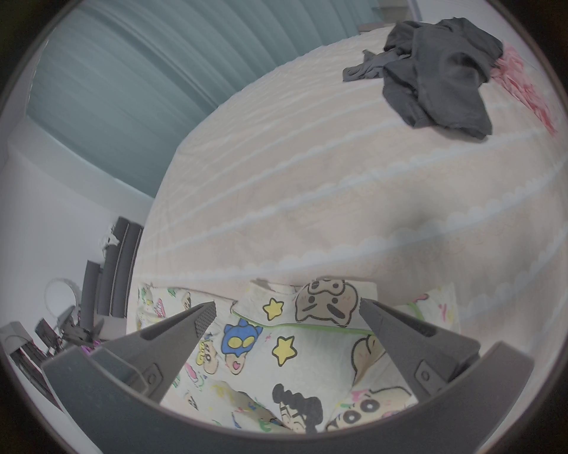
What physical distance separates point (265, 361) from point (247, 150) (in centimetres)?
35.1

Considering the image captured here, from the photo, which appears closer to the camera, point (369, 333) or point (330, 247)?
point (369, 333)

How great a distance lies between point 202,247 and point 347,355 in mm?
262

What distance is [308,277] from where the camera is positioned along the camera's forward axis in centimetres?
14.5

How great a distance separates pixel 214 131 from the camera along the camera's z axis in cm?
54.1

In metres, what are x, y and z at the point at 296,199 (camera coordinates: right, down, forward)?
(0.017, -0.035, 0.190)

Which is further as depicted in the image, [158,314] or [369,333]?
[158,314]

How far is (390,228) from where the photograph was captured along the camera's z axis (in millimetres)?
123

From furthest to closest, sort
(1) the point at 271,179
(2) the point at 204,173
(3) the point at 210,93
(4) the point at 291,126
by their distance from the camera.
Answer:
(3) the point at 210,93 > (2) the point at 204,173 > (4) the point at 291,126 > (1) the point at 271,179

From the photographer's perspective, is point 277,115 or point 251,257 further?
point 277,115

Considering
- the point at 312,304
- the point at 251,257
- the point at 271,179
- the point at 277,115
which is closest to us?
the point at 312,304

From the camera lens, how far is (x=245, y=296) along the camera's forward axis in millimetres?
161

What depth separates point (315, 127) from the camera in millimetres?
229

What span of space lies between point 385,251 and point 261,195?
0.582 ft

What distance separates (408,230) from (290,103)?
0.378m

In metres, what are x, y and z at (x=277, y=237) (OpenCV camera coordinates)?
(-0.007, 0.012, 0.182)

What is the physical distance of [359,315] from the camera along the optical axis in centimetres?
8.9

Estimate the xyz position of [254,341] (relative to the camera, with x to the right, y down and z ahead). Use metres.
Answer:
(-0.027, 0.107, 0.122)

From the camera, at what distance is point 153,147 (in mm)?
1221

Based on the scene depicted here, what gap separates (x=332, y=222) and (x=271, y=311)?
0.111 meters

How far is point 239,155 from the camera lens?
0.320 m

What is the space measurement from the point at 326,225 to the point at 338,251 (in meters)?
0.030

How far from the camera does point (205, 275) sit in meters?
0.224
